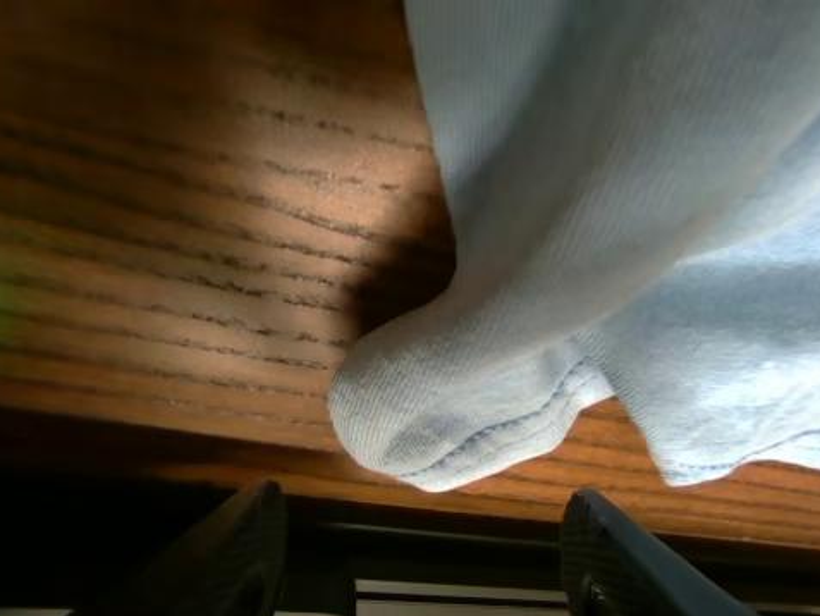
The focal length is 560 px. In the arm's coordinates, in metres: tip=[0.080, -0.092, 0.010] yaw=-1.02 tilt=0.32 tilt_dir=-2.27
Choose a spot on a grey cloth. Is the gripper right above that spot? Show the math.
Grey cloth: pixel (772, 257)
Going straight down, the gripper lands at: (412, 392)
Gap right in the image ≈ 0.059 m
Gap up in the image ≈ 0.035 m
Image right, in the arm's axes = (cos(yaw), sin(yaw)) = (cos(-1.02), sin(-1.02)) = (0.523, -0.852)
Image up, in the arm's axes = (-sin(yaw), cos(yaw)) = (0.852, 0.523)
Move = gap right · image right + gap up · image up = 0.059 · (0.523, -0.852) + 0.035 · (0.852, 0.523) = (0.061, -0.032) m
Goal = tip + move = (0.080, -0.092) + (0.061, -0.032) = (0.141, -0.124) m
Distance to move = √(0.061² + (-0.032)²) = 0.069 m
Lined up (within 0.02 m)? 0.069 ≥ 0.02, so no
